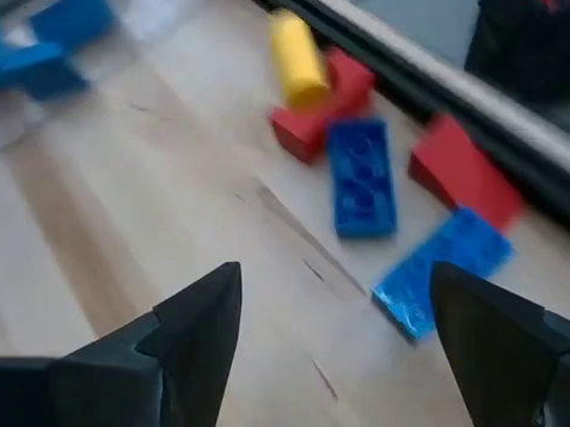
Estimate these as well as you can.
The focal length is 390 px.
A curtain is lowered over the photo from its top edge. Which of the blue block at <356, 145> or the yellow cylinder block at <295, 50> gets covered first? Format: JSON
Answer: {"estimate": "the yellow cylinder block"}
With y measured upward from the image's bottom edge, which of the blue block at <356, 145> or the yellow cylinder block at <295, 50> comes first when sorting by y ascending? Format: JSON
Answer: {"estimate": "the blue block"}
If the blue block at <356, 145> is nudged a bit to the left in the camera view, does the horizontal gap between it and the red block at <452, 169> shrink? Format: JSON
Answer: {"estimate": "no"}
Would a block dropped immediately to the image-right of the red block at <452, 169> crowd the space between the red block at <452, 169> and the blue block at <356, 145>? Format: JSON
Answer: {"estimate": "no"}
